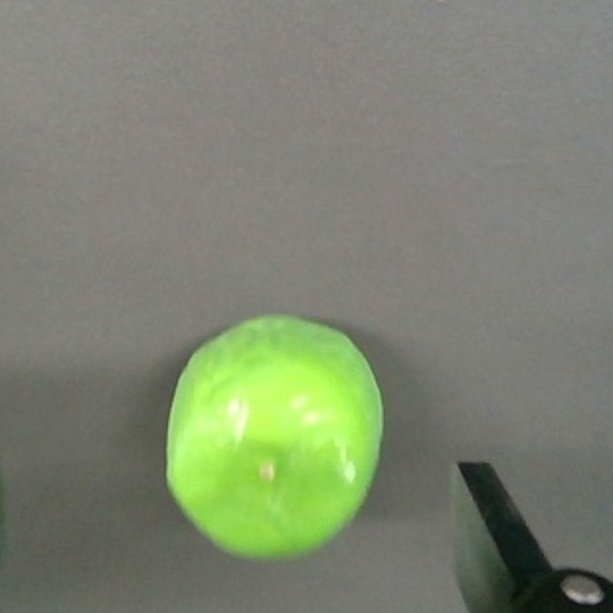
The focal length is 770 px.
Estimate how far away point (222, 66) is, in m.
0.29
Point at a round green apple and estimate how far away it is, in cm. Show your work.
Position in the image: (277, 416)
Opposite edges: (254, 556), (294, 316)
Size in the image = √((294 − 254)² + (556 − 316)²) = 243 px
Actual size ≈ 7.9 cm
Depth = focal length × actual size / size in the image = 770 × 7.9 / 243 = 25.0 cm
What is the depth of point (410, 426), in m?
0.29
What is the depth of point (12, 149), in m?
0.29
